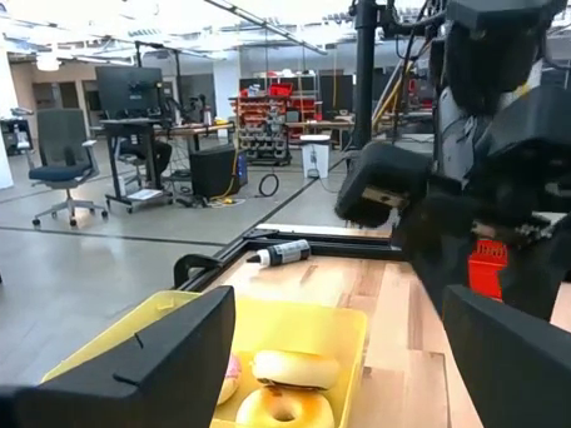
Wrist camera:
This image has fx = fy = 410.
what's the side-to-side gap from the fingers to the orange doughnut at pixel x=286, y=411
left: 2.7cm
what's the side-to-side gap from the fingers to the yellow bin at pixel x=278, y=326
left: 4.2cm
What is the up/down distance the TCP must travel in the tool frame to align with the orange doughnut at pixel x=286, y=411?
down: 21.0cm
Suppose you drive the end effector forward by 10cm. Would you still come up short of the orange doughnut at pixel x=286, y=411? (Y/N)
Y
In the picture from the camera on the wrist, what's the up/down difference between the yellow bin and the gripper's direction line?
down: 20.9cm
how far do I still have to push forward to be even with the yellow bin
approximately 30.4cm
